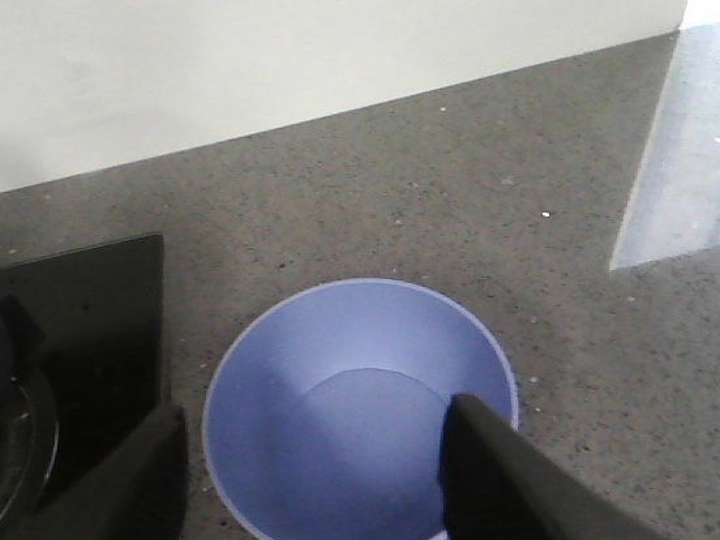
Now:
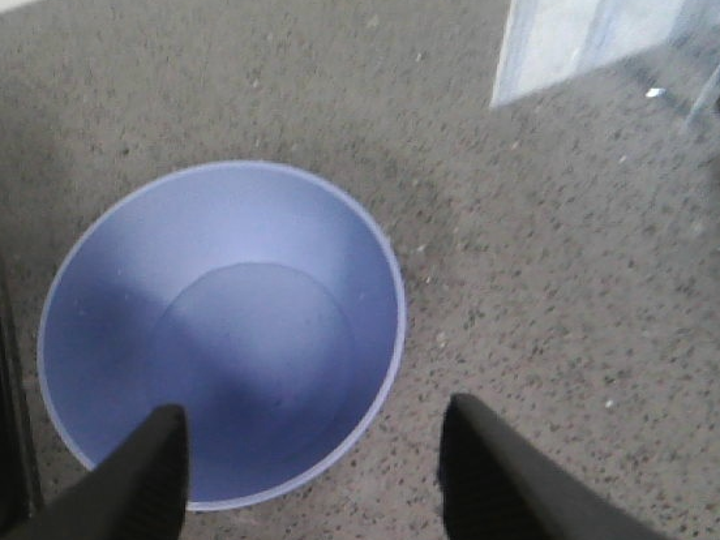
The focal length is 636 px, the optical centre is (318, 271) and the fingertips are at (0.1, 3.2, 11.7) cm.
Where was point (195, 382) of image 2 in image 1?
[316, 464]
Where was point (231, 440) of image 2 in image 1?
[343, 520]
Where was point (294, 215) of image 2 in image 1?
[424, 331]
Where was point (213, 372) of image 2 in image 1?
[333, 458]
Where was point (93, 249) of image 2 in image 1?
[251, 340]
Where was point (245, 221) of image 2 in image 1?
[380, 331]
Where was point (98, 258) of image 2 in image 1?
[254, 348]
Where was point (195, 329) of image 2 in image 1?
[322, 419]
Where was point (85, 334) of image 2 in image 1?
[235, 410]
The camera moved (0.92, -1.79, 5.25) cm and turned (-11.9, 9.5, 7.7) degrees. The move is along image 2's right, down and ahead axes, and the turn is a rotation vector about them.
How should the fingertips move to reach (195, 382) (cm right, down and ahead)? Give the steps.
Same point in image 1: (316, 464)
Lens distortion: small
With the camera's turn undone = (316, 464) rotated by (11.9, -9.5, -7.7) degrees = (228, 333)
Shift in y = 333 - 382 = -49 px
Pixels from centre = 333 - 271 = 62 px
Depth = (focal length * move down - pixels from centre * move ahead) / shift = (636 * (-1.79) - 62 * 5.25) / (-49) = (-1138.44 - 325.5) / (-49) = -1463.94 / (-49) = 29.9 cm
Right of the camera = (x - centre x) * depth / focal length = (195 - 318) * 29.9 / 636 = -5.8 cm
Down from the camera = (y - centre y) * depth / focal length = (382 - 271) * 29.9 / 636 = 5.2 cm
From the fingertips = (right, down, depth) - fingertips = (-5.8, 5.2, 29.9) - (0.1, 3.2, 11.7) = (-5.9, 2.0, 18.2) cm
Would the fingertips close on that exact spot? no
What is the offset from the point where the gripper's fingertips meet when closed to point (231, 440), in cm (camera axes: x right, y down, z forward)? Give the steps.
Same point in image 1: (343, 520)
Lens distortion: small
With the camera's turn undone = (343, 520) rotated by (11.9, -9.5, -7.7) degrees = (262, 380)
Shift in y = 380 - 440 = -60 px
Pixels from centre = 380 - 271 = 109 px
Depth = (focal length * move down - pixels from centre * move ahead) / shift = (636 * (-1.79) - 109 * 5.25) / (-60) = (-1138.44 - 572.25) / (-60) = -1710.69 / (-60) = 28.5 cm
Right of the camera = (x - centre x) * depth / focal length = (231 - 318) * 28.5 / 636 = -3.9 cm
Down from the camera = (y - centre y) * depth / focal length = (440 - 271) * 28.5 / 636 = 7.6 cm
From the fingertips = (right, down, depth) - fingertips = (-3.9, 7.6, 28.5) - (0.1, 3.2, 11.7) = (-4.0, 4.4, 16.8) cm
Would the fingertips close on that exact spot? no
